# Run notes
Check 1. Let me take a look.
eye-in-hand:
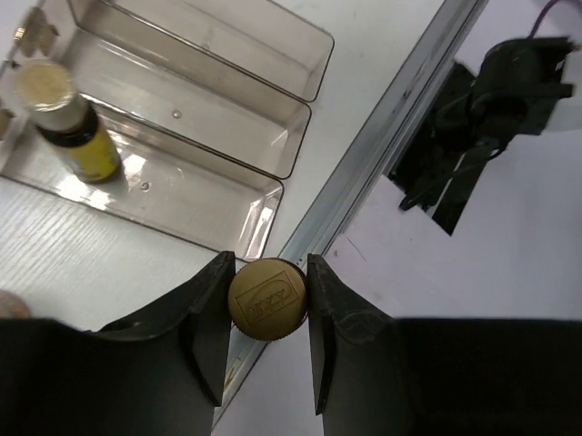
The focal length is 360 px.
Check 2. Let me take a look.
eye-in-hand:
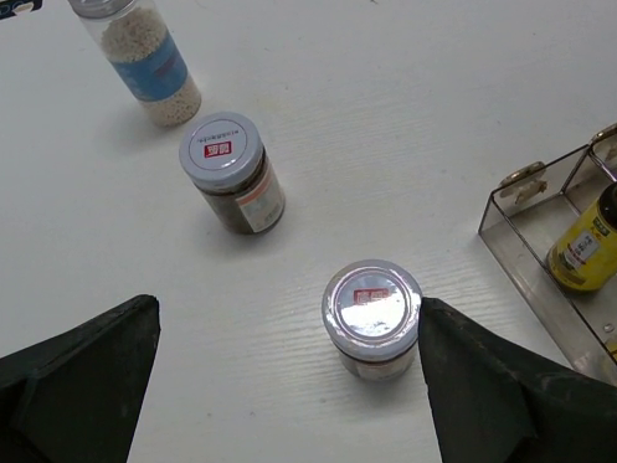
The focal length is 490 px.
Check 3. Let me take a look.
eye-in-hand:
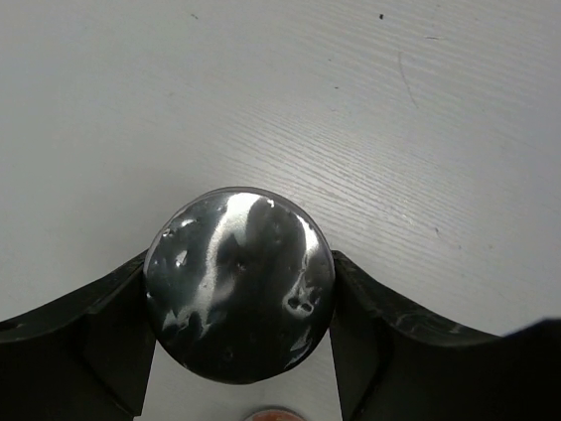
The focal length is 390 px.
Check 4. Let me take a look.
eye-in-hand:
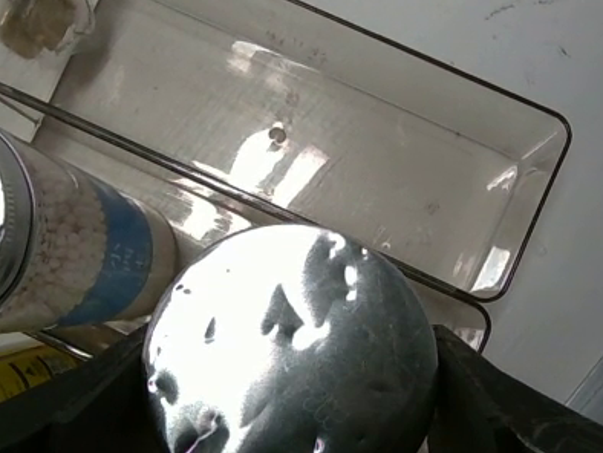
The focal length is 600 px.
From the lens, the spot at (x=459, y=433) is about 10.4 centimeters away.
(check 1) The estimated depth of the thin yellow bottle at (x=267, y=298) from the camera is 11.7 centimeters.
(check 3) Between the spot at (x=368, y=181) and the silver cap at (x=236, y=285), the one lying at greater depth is the spot at (x=368, y=181).
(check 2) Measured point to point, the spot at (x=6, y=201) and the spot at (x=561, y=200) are 52.4 centimeters apart.
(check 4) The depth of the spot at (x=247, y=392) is 10.5 centimeters.
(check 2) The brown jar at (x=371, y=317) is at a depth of 28.7 centimeters.
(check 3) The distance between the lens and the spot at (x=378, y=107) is 26.9 centimeters.
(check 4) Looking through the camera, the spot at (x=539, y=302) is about 27.9 centimeters away.
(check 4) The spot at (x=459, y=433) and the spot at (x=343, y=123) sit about 20.8 centimeters from each other.
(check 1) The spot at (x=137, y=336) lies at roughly 6.2 centimeters from the camera.
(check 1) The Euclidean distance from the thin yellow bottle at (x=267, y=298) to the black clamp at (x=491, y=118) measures 33.3 centimeters.
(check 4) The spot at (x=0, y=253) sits 13.8 centimeters from the camera.
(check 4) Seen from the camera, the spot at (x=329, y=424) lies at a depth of 10.4 centimeters.
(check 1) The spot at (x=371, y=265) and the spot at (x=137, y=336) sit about 36.5 centimeters from each other.
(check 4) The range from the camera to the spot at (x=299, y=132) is 29.4 centimeters.
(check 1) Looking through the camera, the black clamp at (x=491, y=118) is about 34.5 centimeters away.
